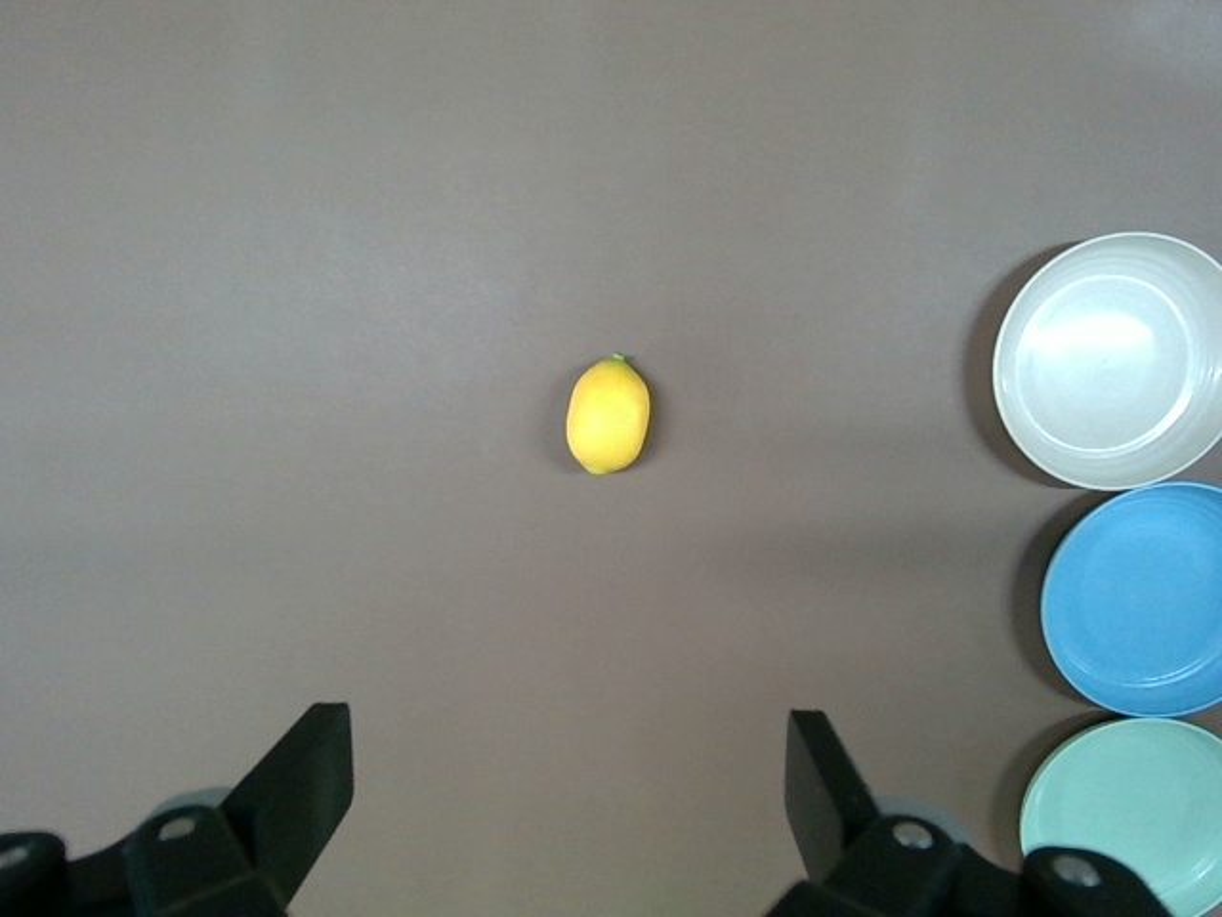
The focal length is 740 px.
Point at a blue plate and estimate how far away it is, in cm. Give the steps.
Position in the image: (1131, 612)
Edges: (1132, 491), (1132, 713)
Size in the image = 713 - 491 = 222 px
True size ≈ 19.0 cm
Depth = focal length * true size / size in the image = 740 * 19.0 / 222 = 63.3 cm
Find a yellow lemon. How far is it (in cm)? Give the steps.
Position in the image: (608, 405)
Edges: (609, 358), (609, 472)
Size in the image = 472 - 358 = 114 px
True size ≈ 8.8 cm
Depth = focal length * true size / size in the image = 740 * 8.8 / 114 = 57.1 cm
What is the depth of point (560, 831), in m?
0.656
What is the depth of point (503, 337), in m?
0.599
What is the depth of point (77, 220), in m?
0.592
